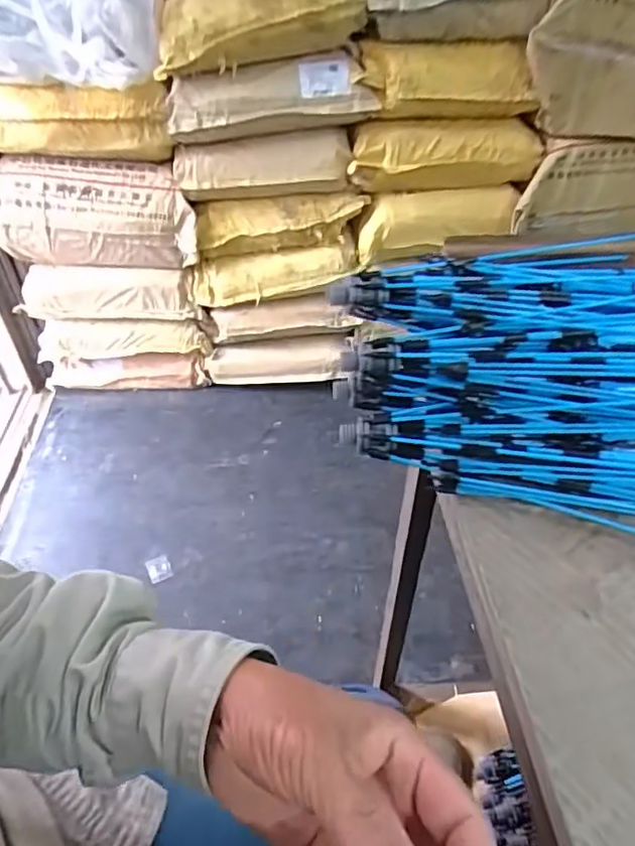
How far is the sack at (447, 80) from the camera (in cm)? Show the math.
Edge pixels: (361, 78), (530, 78)
Real size ≈ 37.5 cm
Size in the image = 530 - 361 = 169 px
Focal length ≈ 570 px
Depth = focal length · real size / size in the image = 570 · 37.5 / 169 = 126.5 cm
